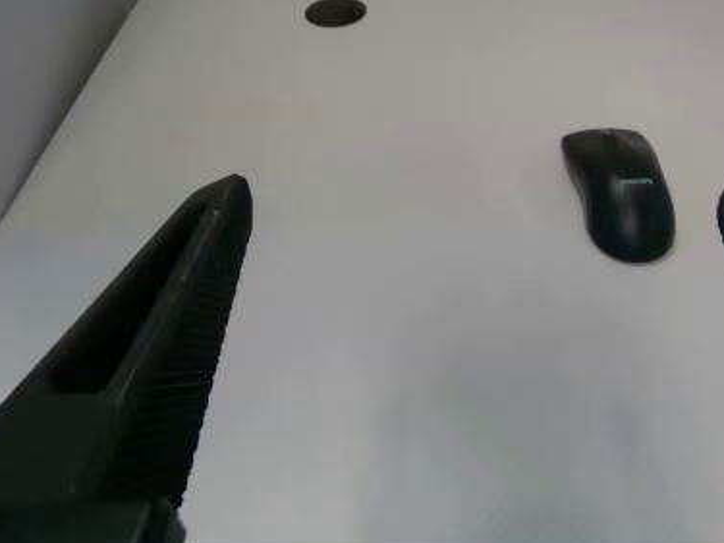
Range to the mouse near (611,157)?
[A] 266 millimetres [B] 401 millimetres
[B]
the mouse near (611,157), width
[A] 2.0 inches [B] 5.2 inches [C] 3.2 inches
[A]
